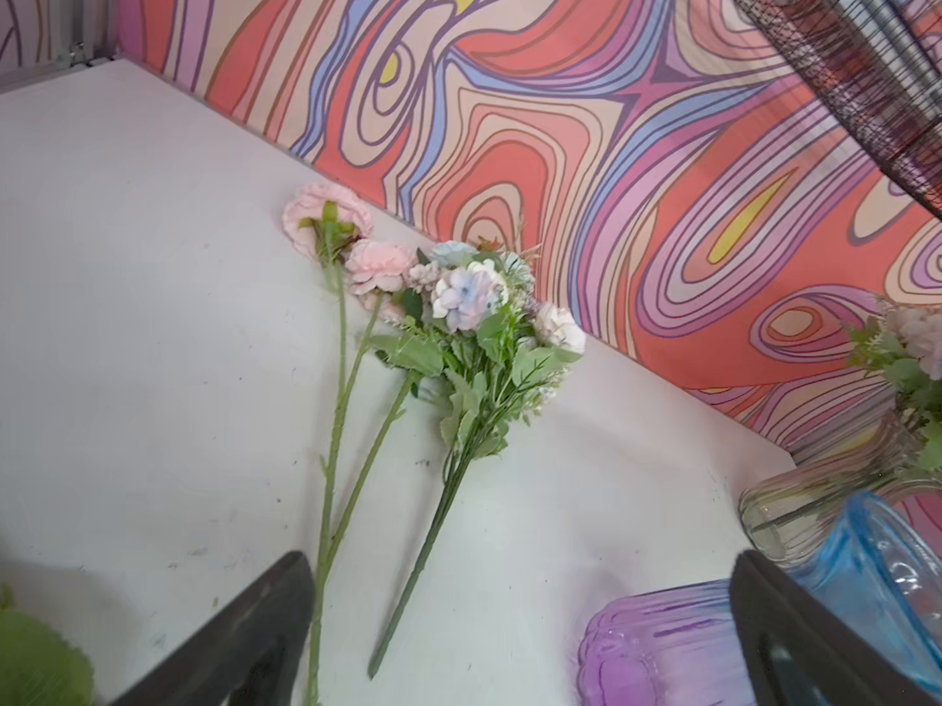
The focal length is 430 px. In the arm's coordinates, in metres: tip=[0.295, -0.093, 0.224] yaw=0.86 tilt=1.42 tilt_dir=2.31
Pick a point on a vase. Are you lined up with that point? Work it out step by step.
Vase: at (668, 654)
Spot straight below the gripper: below the picture
Error right in the picture ~ 0.214 m
Error up in the picture ~ 0.058 m
Picture right, in the arm's axes = (cos(yaw), sin(yaw)) = (cos(0.86), sin(0.86)) = (0.652, 0.758)
Picture up, in the arm's axes = (-sin(yaw), cos(yaw)) = (-0.758, 0.652)
Move = error right * picture right + error up * picture up = 0.214 * (0.652, 0.758) + 0.058 * (-0.758, 0.652) = (0.096, 0.200) m
New position = tip + move = (0.295, -0.093) + (0.096, 0.200) = (0.391, 0.107) m
Length of the move = sqrt(0.096**2 + 0.200**2) = 0.222 m
Lined up (within 0.02 m)? 0.222 >= 0.02, so no
